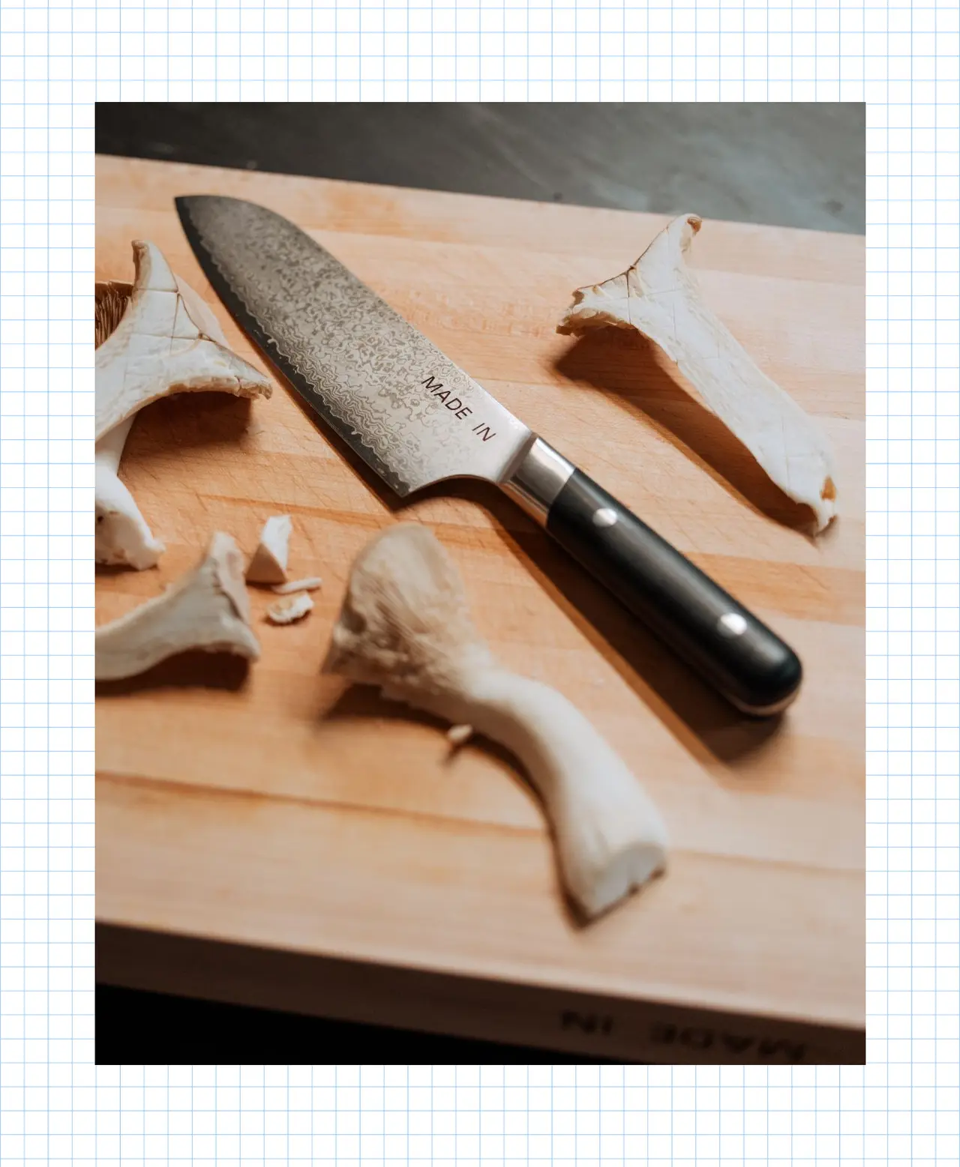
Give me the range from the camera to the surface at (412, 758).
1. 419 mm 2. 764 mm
1.
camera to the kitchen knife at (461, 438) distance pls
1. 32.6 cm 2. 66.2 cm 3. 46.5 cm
3.
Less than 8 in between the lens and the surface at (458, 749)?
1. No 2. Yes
1.
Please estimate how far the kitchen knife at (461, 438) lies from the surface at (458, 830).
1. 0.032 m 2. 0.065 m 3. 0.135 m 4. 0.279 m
3.
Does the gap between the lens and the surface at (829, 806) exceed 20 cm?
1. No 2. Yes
2.
